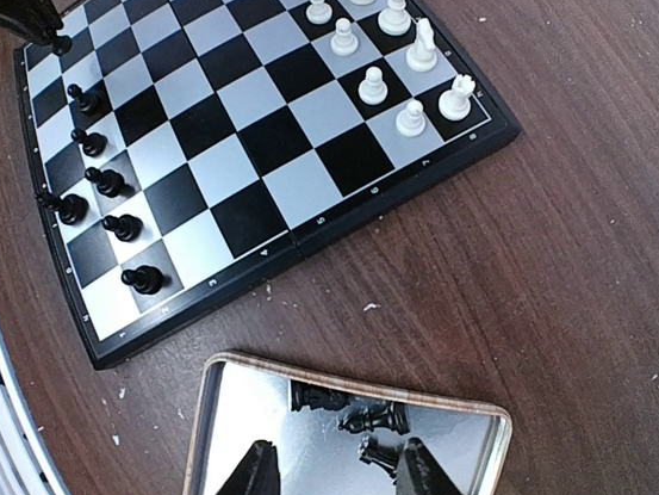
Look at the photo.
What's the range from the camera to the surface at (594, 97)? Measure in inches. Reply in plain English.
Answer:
The camera sees the surface at (594, 97) at a depth of 9 in.
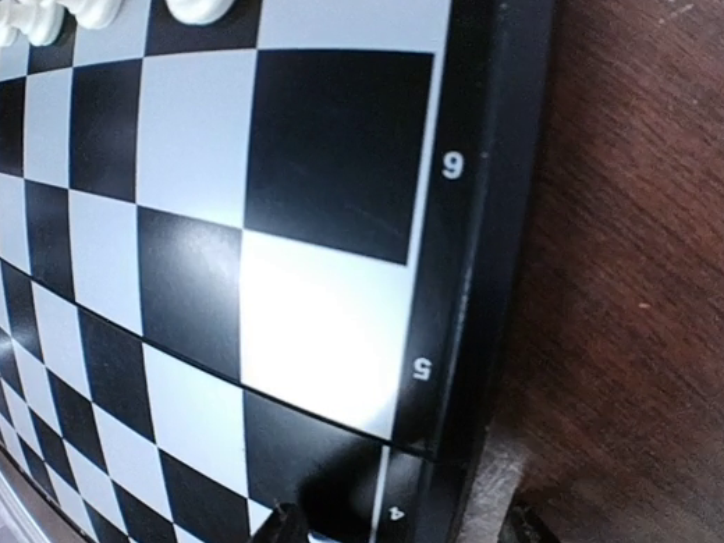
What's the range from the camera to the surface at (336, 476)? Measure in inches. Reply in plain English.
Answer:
The camera sees the surface at (336, 476) at a depth of 3 in.
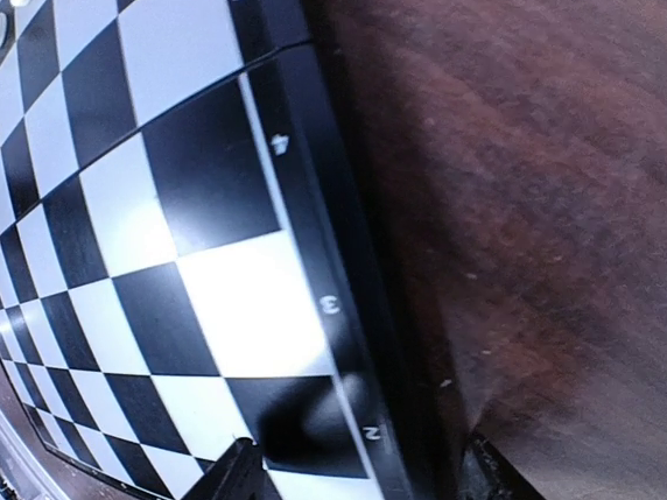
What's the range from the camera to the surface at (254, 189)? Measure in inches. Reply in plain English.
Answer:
The camera sees the surface at (254, 189) at a depth of 3 in.
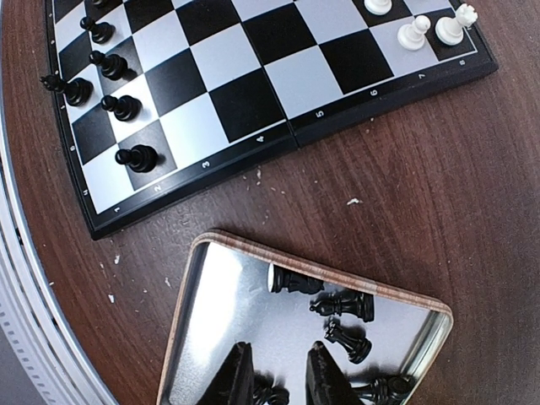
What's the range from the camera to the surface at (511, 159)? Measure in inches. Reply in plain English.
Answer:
The camera sees the surface at (511, 159) at a depth of 6 in.
